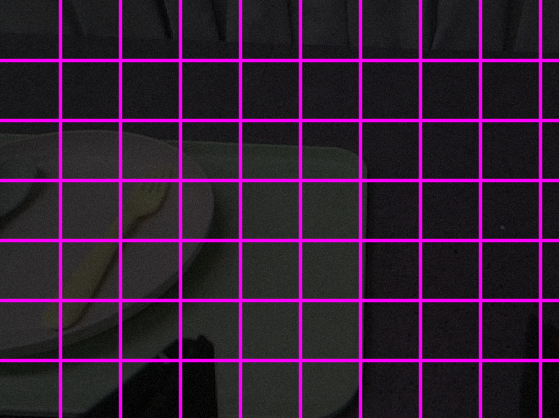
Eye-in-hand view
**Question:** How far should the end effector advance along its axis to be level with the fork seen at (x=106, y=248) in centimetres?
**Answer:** 28.4

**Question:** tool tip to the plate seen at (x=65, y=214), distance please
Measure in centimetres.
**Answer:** 40.0

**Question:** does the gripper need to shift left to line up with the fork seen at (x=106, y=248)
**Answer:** Yes.

